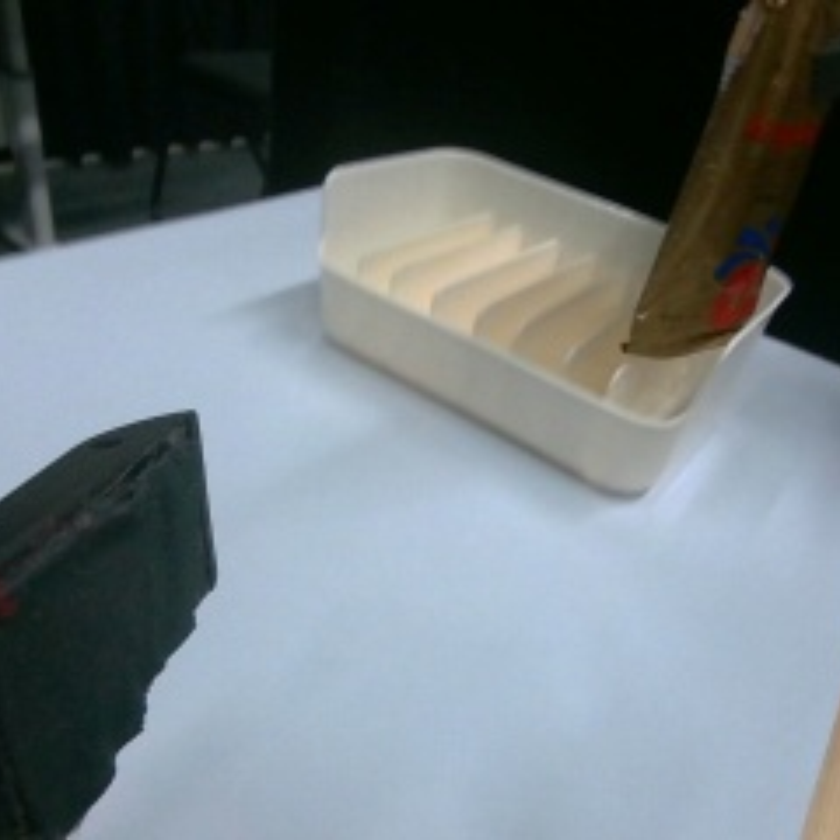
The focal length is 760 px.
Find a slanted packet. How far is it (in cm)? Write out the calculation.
Location: (698, 302)
Edge pixels: (693, 158), (795, 194)
Apparent span = √((795 - 693)² + (194 - 158)²) = 108 px
True span ≈ 4.8 cm
Depth = focal length · true span / apparent span = 760 · 4.8 / 108 = 33.8 cm
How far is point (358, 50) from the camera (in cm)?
130.6
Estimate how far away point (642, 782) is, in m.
0.250
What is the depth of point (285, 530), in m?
0.312
